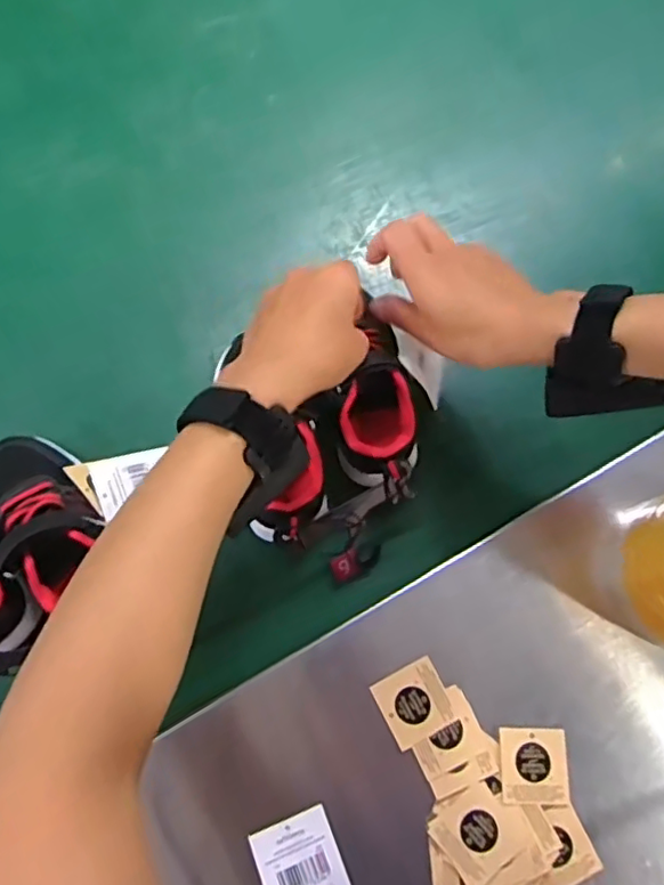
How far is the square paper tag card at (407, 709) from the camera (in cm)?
44.3
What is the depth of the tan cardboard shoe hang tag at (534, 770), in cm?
43.5
